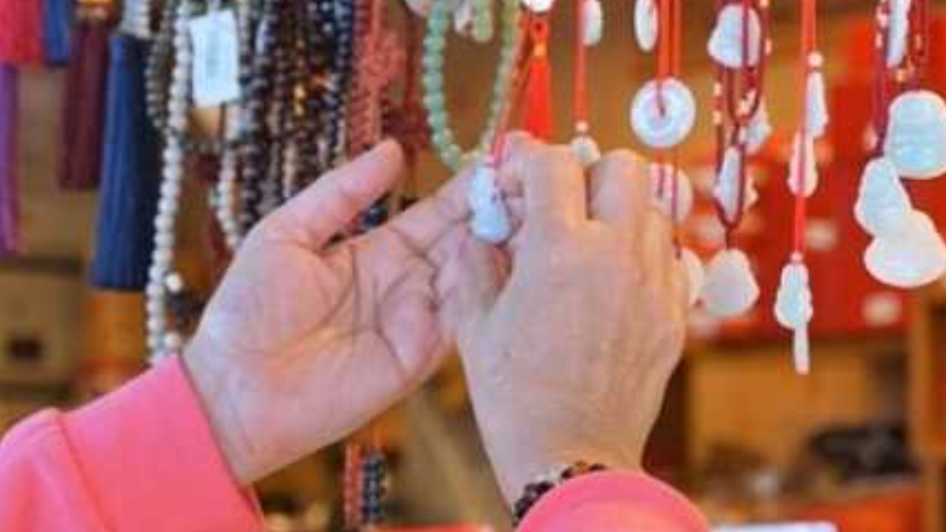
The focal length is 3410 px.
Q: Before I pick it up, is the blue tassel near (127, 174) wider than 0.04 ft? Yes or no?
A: Yes
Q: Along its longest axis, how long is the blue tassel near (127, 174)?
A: 0.3 ft
